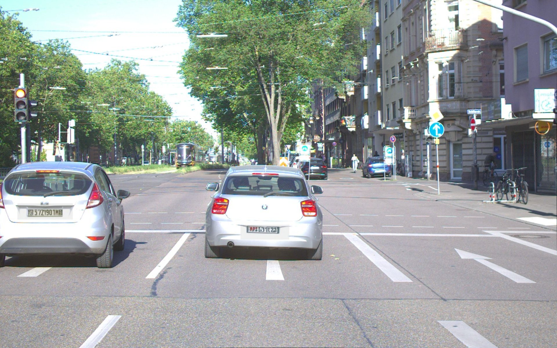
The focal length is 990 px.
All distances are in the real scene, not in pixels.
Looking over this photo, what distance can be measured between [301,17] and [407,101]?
35.4 ft

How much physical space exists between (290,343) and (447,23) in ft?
175

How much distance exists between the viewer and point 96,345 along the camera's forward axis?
797 centimetres

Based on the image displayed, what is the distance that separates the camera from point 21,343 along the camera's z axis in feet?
26.6

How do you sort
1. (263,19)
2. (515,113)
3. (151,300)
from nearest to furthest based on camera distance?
1. (151,300)
2. (515,113)
3. (263,19)

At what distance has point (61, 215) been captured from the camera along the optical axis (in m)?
13.1

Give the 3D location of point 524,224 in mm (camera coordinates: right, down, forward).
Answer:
(5972, 1301, 23917)

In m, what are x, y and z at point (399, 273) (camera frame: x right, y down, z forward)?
(1.70, 1.41, 13.68)

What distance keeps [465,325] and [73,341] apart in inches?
145

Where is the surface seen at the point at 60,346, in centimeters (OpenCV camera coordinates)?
(-173, 140, 797)

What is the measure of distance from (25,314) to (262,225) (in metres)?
5.31

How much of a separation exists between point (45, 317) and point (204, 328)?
1.54 m

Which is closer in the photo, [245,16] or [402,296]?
[402,296]

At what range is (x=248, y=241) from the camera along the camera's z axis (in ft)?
47.0

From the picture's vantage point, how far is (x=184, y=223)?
74.2 ft

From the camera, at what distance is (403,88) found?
77.4m

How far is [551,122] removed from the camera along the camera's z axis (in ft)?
117

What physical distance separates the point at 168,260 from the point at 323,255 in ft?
7.55

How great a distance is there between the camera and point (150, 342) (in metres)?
8.46

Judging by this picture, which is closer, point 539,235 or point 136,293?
point 136,293

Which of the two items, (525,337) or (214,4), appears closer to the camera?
(525,337)

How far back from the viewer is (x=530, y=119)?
3647 centimetres

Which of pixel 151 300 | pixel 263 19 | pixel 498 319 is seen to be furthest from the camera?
pixel 263 19
